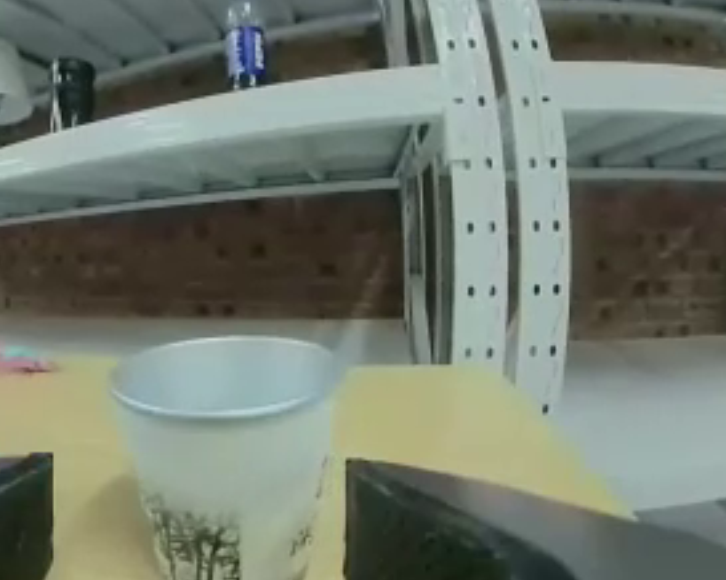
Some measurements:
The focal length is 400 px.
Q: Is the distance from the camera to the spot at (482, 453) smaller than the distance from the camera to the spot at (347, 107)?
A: Yes.
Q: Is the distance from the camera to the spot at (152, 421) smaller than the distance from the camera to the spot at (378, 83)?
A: Yes.
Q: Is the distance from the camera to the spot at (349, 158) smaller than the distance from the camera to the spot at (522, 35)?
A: No.
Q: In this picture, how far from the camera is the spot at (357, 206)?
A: 1036 millimetres.
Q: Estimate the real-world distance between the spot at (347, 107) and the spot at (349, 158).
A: 300 millimetres.
